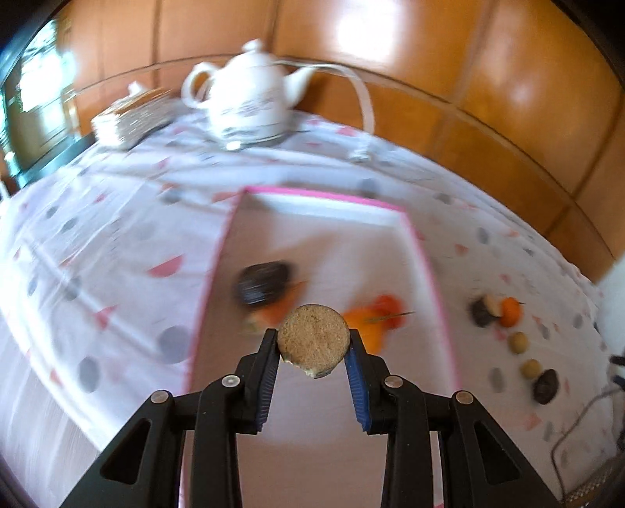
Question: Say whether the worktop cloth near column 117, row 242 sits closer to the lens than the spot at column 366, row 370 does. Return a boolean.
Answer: false

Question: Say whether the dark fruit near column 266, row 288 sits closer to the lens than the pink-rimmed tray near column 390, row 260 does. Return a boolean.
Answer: true

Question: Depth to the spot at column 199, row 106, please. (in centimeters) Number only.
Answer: 32.6

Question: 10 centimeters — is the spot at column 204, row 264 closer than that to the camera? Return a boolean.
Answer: false

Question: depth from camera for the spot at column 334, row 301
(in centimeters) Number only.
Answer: 20.5

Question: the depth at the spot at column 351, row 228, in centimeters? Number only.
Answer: 26.5

